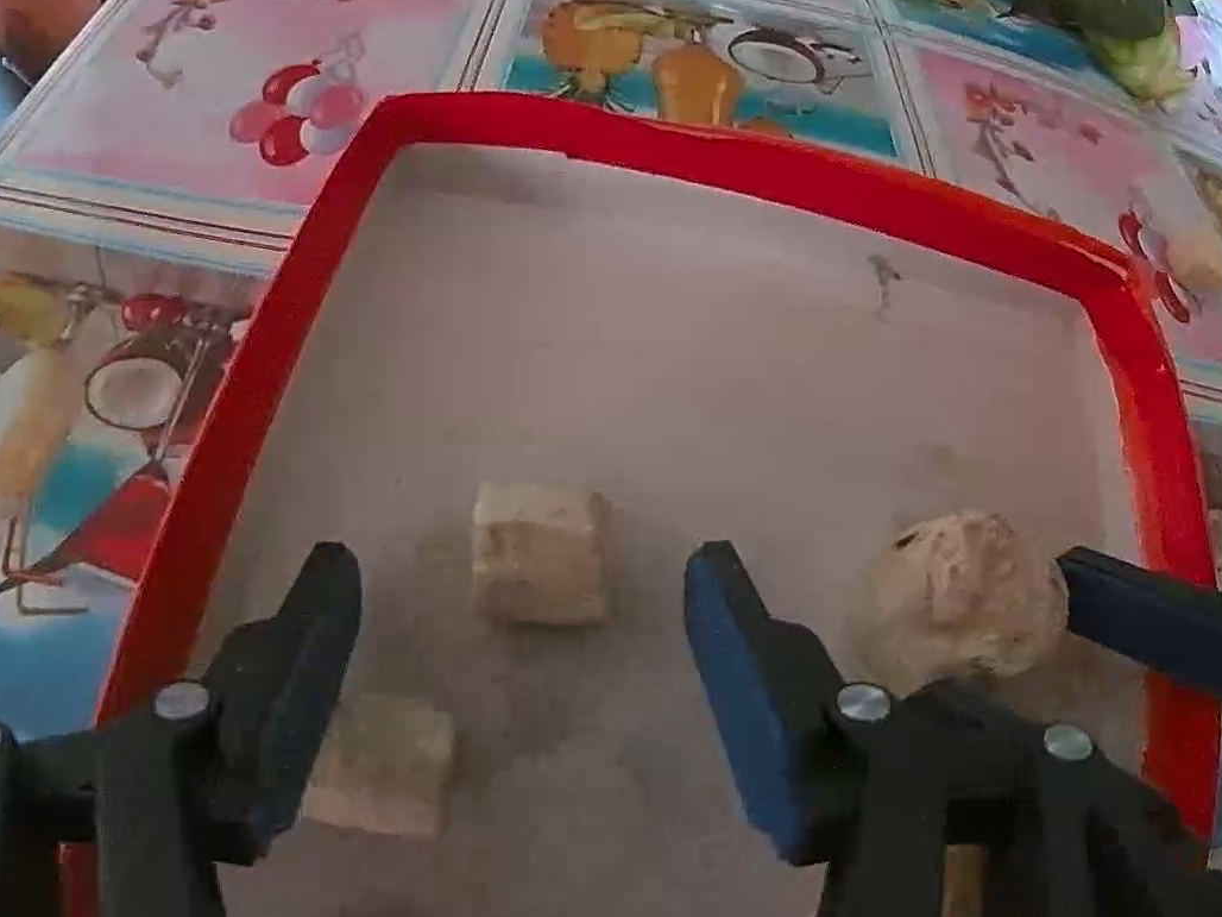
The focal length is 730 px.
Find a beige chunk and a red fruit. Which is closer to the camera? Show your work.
Beige chunk: pixel (539, 535), depth ≈ 11.2 cm
Red fruit: pixel (281, 79), depth ≈ 20.4 cm
Depths: 11.2 < 20.4
Answer: beige chunk
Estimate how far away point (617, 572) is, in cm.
13.0
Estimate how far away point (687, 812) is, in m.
0.108
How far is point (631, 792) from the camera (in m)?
0.110
